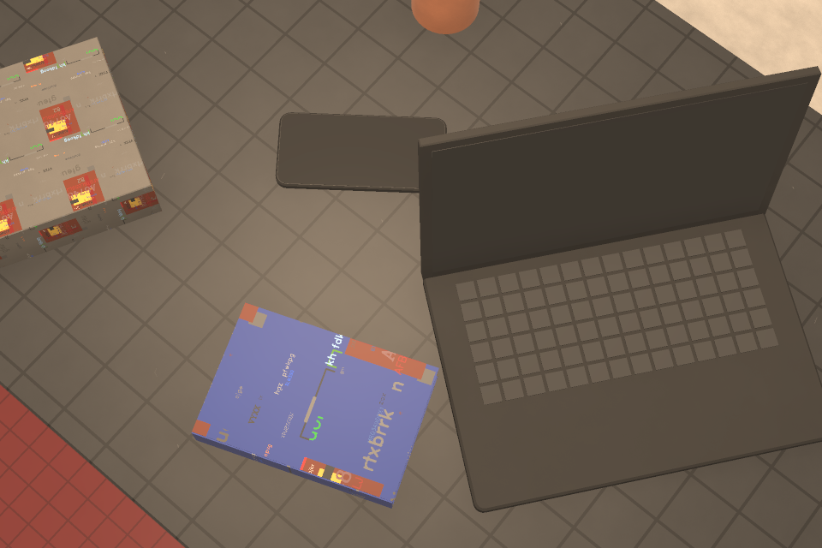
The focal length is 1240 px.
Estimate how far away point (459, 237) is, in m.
1.046
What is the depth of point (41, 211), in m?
1.058
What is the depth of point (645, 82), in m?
1.178
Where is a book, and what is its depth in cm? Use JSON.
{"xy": [317, 404], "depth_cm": 103.6}
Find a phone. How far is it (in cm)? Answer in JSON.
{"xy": [352, 151], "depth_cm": 113.8}
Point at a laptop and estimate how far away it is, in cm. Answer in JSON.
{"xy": [617, 289], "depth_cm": 109.2}
